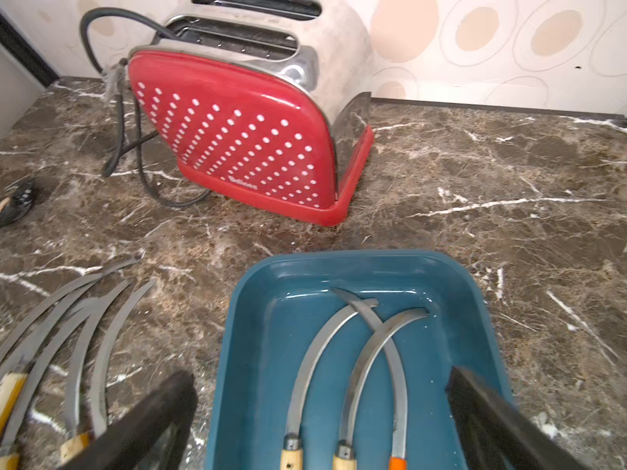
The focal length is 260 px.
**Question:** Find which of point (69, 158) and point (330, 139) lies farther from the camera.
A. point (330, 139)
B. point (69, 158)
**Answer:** B.

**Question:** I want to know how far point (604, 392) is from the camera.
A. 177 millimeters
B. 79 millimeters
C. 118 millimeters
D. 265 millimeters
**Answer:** D.

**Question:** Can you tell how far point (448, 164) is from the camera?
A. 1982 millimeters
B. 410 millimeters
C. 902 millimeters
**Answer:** B.

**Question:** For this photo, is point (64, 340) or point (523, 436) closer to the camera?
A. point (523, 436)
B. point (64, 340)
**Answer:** A.

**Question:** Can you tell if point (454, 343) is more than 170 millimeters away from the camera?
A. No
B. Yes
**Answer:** B.

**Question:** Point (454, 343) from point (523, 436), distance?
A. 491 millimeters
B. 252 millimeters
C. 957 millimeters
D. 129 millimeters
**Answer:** B.

